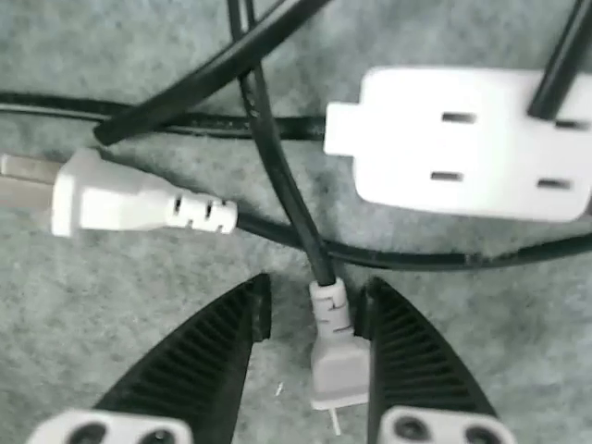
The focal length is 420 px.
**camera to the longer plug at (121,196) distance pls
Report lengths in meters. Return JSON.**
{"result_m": 0.092}

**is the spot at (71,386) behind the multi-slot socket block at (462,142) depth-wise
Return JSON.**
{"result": true}

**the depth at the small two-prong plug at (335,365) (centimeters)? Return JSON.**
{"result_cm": 11.7}

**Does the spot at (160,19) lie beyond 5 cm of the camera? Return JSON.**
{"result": true}

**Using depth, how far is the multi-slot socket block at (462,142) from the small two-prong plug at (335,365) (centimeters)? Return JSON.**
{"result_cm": 6.9}

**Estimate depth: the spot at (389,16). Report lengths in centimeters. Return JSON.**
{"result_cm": 9.2}

